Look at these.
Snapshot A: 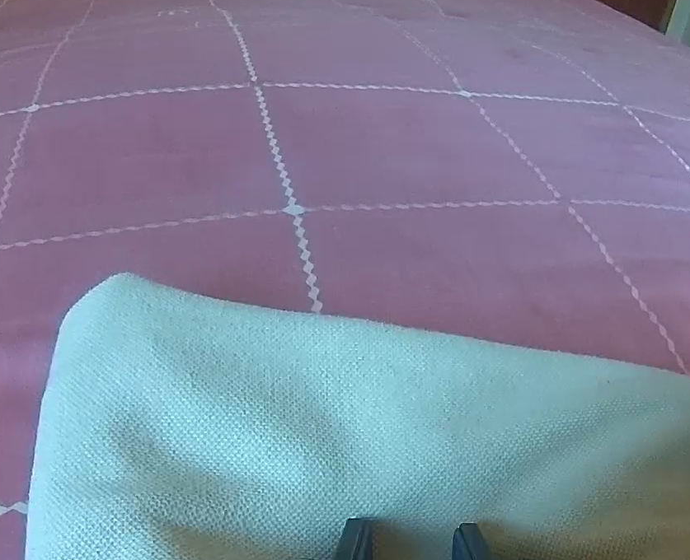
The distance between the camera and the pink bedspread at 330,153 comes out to 34.5 centimeters.
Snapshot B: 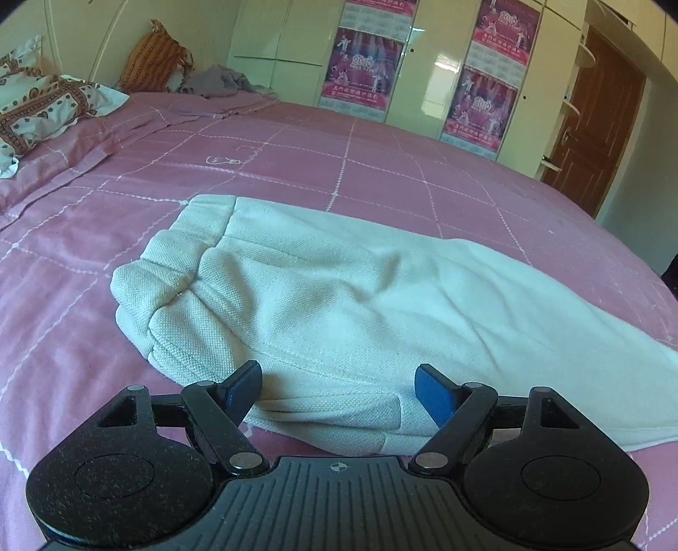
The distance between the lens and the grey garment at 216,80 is 91.0 centimeters.
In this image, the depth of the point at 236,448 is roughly 6.6 centimeters.
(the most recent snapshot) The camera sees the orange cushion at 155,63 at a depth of 67.8 centimeters.
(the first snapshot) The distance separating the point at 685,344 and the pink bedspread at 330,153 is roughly 21.1 centimeters.
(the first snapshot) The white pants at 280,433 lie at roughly 15.7 centimeters from the camera.
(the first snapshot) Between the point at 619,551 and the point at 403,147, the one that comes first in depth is the point at 619,551.
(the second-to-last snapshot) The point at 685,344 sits 24.8 centimeters from the camera.
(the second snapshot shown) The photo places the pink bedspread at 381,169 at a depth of 54.9 centimeters.
